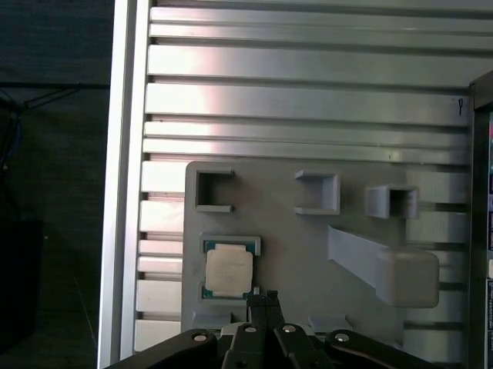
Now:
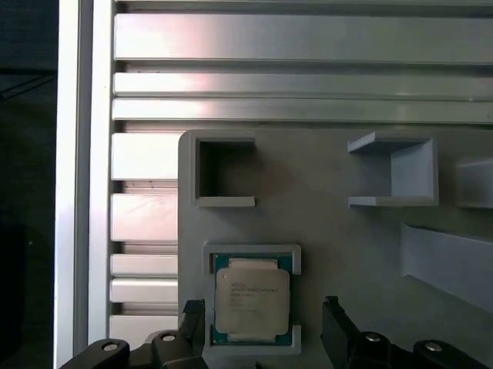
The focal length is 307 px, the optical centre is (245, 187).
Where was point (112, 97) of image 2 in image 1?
[143, 137]
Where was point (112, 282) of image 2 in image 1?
[139, 258]
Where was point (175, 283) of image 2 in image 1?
[180, 260]
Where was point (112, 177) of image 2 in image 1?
[141, 190]
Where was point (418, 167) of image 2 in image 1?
[331, 190]
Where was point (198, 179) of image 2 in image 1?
[197, 194]
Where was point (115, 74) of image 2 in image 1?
[146, 123]
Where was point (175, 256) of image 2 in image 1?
[181, 242]
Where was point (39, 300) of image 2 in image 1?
[52, 290]
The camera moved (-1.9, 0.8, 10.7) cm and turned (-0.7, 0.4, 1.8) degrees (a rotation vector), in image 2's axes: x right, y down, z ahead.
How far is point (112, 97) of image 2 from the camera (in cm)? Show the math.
Same point in image 1: (143, 137)
Lens distortion: small
Corrected for the turn = (143, 137) rotated by (0.7, -0.4, -1.8) degrees = (139, 136)
Disparity in y = 136 - 97 = 39 px
Pixels from centre = 136 - 187 = -51 px
Depth = (focal length * move down - pixels from centre * move ahead) / disparity = (307 * 0.8 - (-51) * 10.7) / 39 = (245.6 - (-545.7)) / 39 = 791.3 / 39 = 20.3 cm
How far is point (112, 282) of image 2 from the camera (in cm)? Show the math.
Same point in image 1: (139, 258)
Lens distortion: small
Corrected for the turn = (139, 258) rotated by (0.7, -0.4, -1.8) degrees = (139, 258)
Disparity in x = 139 - 112 = 27 px
Pixels from centre = 139 - 245 = -106 px
Depth = (focal length * move right - pixels from centre * move ahead) / disparity = (307 * (-1.9) - (-106) * 10.7) / 27 = (-583.3 - (-1134.2)) / 27 = 550.9 / 27 = 20.4 cm
